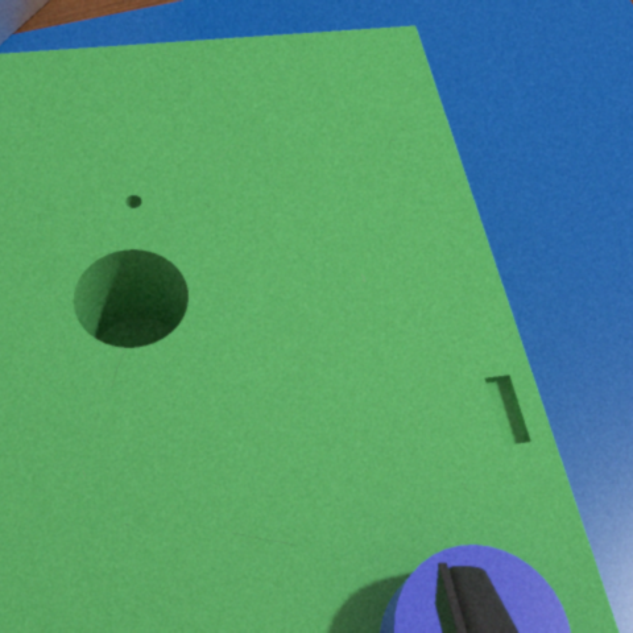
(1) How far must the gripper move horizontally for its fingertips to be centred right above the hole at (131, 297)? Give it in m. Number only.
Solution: 0.09
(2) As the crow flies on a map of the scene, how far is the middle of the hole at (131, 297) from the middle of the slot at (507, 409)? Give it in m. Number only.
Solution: 0.10
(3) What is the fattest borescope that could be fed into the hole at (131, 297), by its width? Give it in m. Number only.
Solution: 0.03
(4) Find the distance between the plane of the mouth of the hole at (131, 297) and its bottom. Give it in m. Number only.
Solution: 0.04
